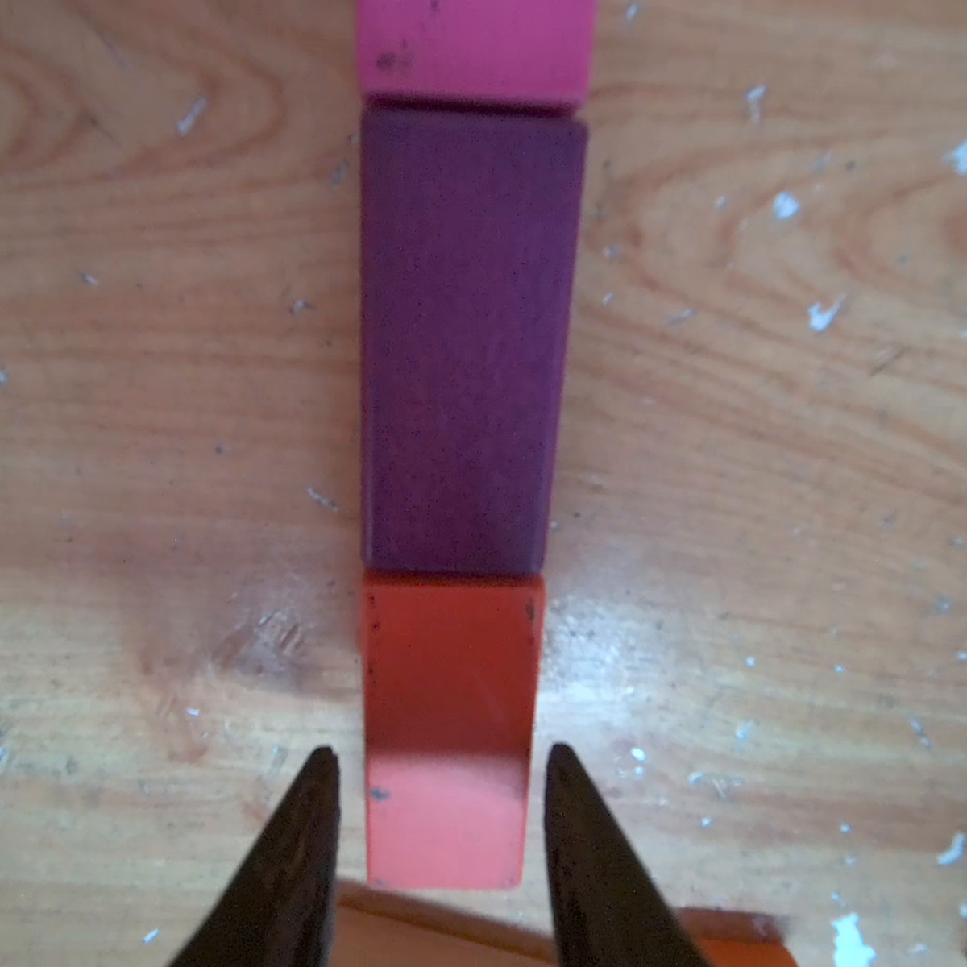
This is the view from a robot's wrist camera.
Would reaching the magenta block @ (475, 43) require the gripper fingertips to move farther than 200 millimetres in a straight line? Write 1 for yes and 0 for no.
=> 0
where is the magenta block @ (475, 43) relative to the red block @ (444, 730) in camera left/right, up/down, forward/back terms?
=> 4 millimetres right / 88 millimetres up / 23 millimetres back
